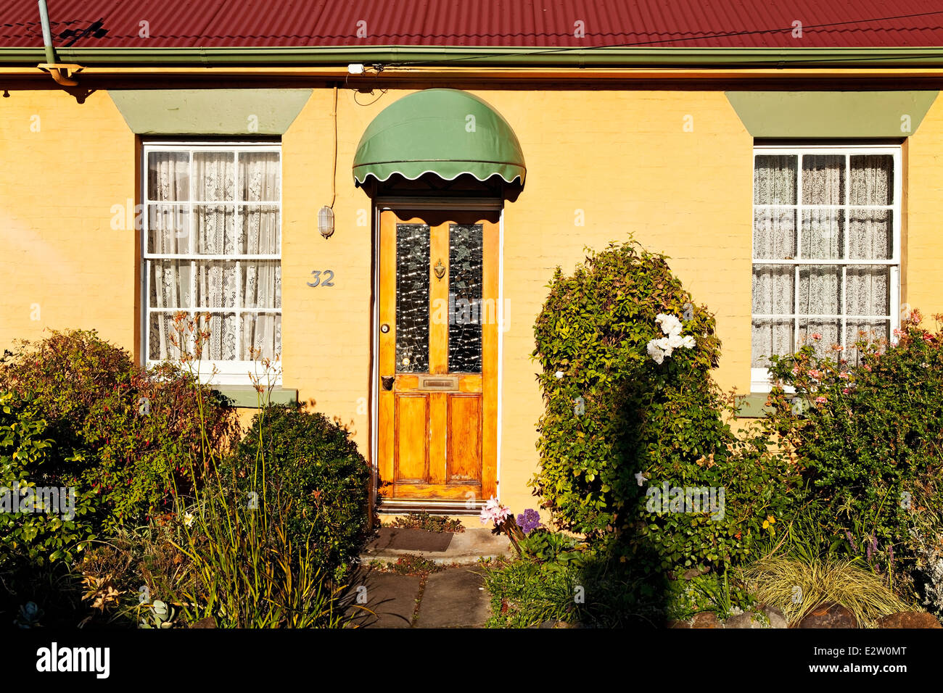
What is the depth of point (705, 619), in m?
4.508
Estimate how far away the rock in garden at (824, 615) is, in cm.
448.8
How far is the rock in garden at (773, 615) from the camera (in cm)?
454.3
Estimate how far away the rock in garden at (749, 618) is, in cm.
450.0
